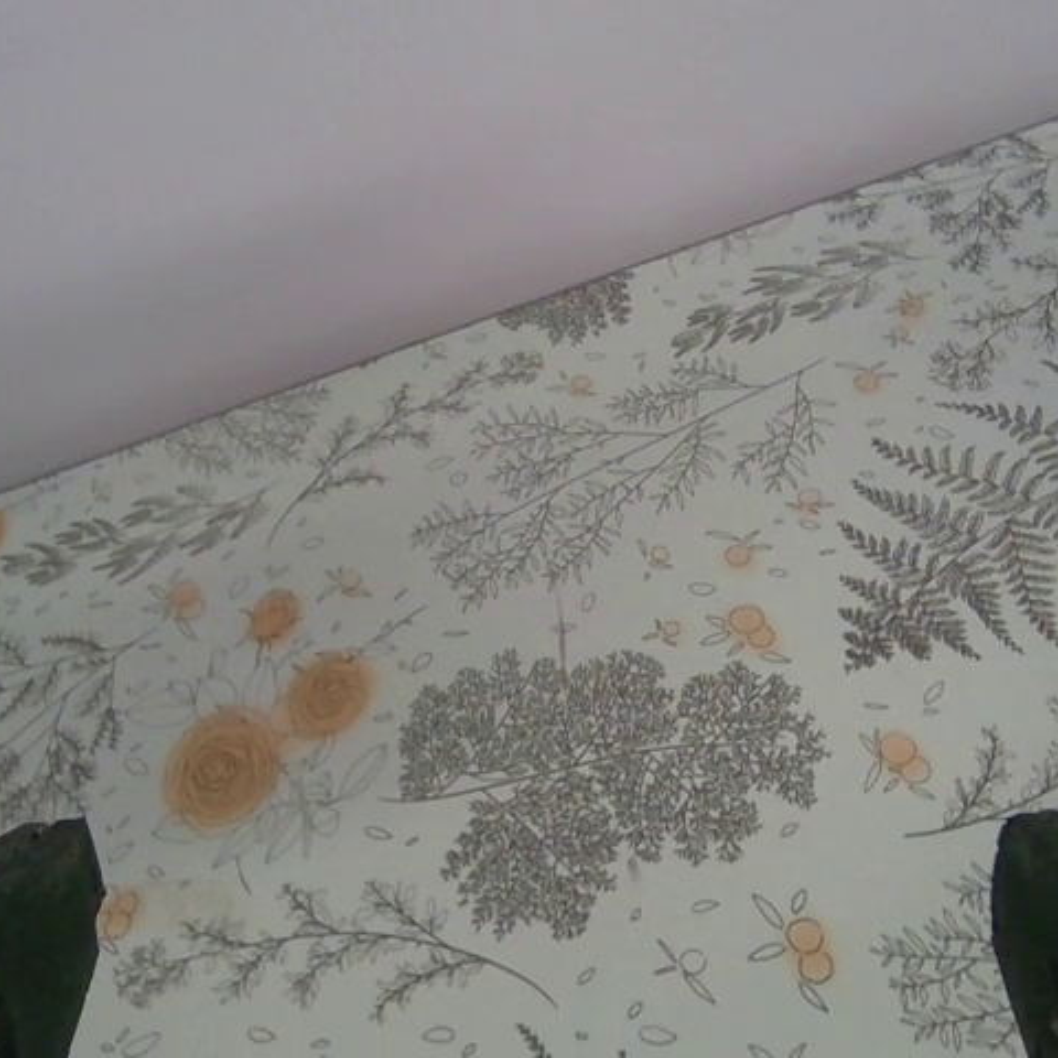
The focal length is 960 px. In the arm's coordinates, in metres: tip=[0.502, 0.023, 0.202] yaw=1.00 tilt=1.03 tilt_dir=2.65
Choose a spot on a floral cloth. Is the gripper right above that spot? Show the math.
Floral cloth: pixel (547, 666)
Spot straight below the gripper: (646, 1051)
Offset right in the picture: about -0.023 m
Offset up in the picture: about 0.112 m
Picture right, in the arm's axes = (cos(yaw), sin(yaw)) = (cos(1.00), sin(1.00)) = (0.540, 0.841)
Picture up, in the arm's axes = (-sin(yaw), cos(yaw)) = (-0.841, 0.540)
Move = offset right * picture right + offset up * picture up = -0.023 * (0.540, 0.841) + 0.112 * (-0.841, 0.540) = (-0.107, 0.041) m
New position = tip + move = (0.502, 0.023) + (-0.107, 0.041) = (0.395, 0.064) m
Distance to move = sqrt((-0.107)^2 + 0.041^2) = 0.115 m
Lined up (within 0.02 m)? 0.115 >= 0.02, so no
